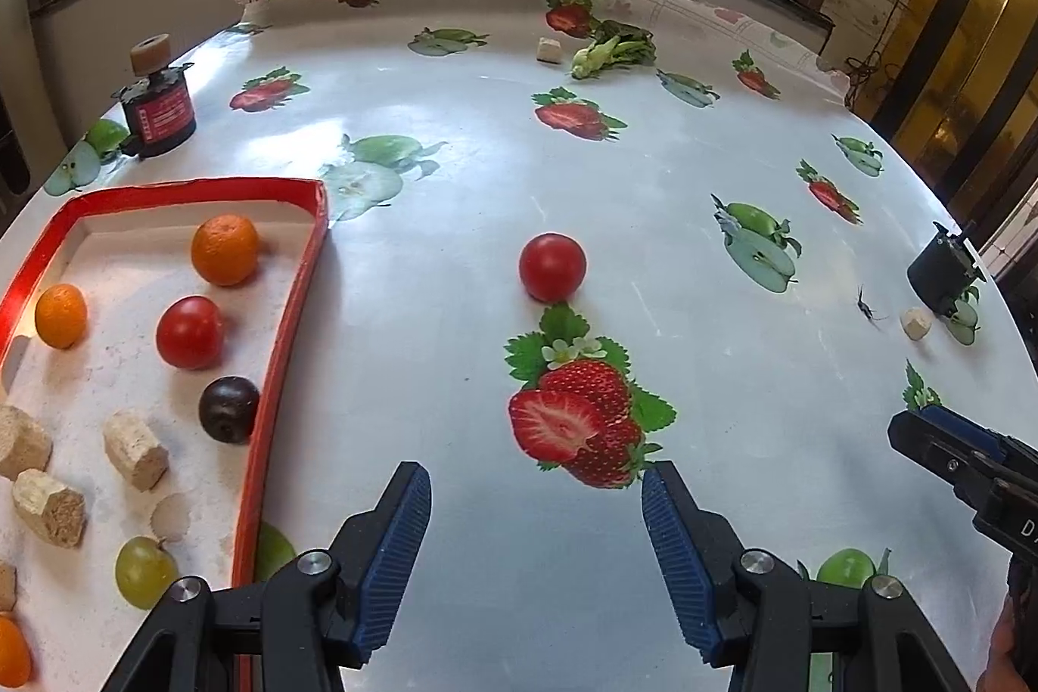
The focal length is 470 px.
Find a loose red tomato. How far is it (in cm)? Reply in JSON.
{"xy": [554, 267], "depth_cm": 21.0}
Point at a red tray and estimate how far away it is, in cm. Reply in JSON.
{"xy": [285, 337], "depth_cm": 16.4}
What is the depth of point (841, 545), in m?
0.180
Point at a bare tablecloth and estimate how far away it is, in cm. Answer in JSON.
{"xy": [484, 173], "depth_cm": 27.8}
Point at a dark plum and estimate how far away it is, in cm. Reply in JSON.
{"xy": [231, 407], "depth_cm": 14.6}
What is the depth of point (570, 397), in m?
0.201
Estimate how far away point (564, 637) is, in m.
0.145
